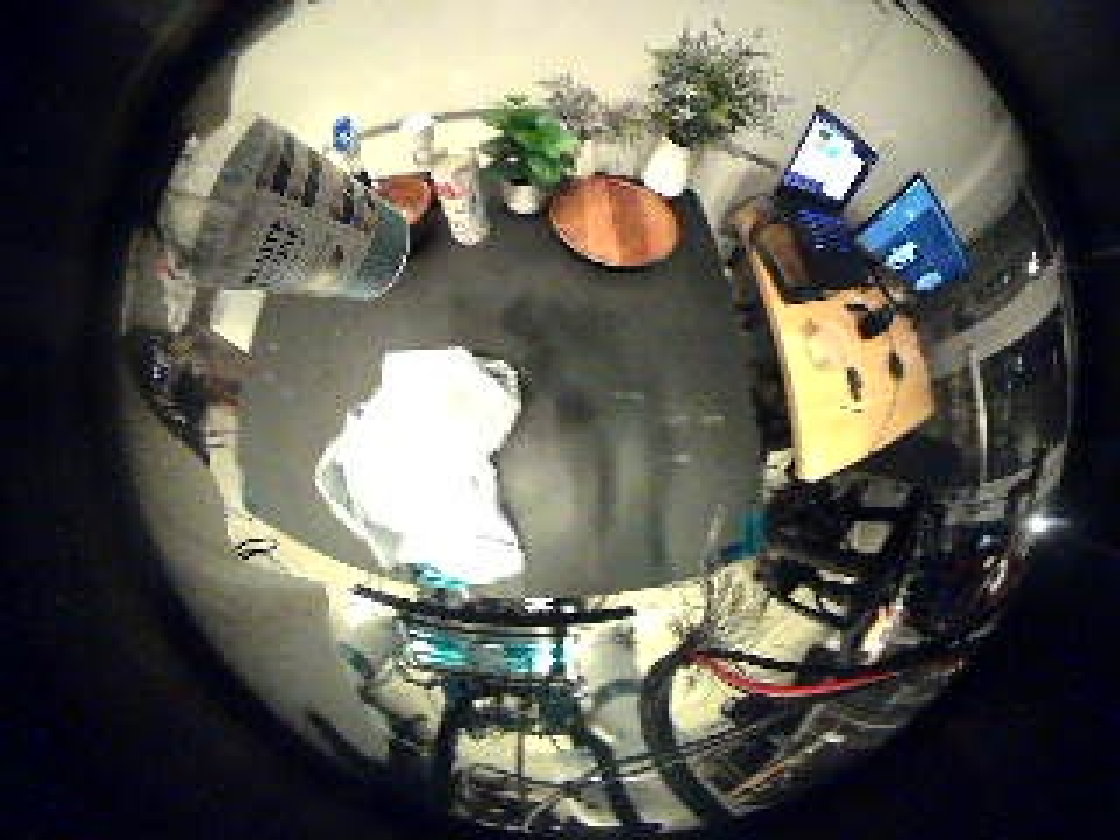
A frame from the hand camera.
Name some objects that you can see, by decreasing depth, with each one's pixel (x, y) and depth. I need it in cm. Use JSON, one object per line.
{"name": "white vase", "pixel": [610, 155], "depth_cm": 59.0}
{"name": "white vase", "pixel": [586, 162], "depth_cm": 50.5}
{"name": "white vase", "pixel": [666, 173], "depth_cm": 50.1}
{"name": "round wooden plate", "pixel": [610, 222], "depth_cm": 49.1}
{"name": "white vase", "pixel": [519, 197], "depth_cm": 45.2}
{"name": "brown wooden bowl", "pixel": [411, 194], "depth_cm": 42.4}
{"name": "green potted plant", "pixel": [533, 148], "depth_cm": 35.0}
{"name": "white plastic bag", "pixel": [411, 470], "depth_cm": 27.5}

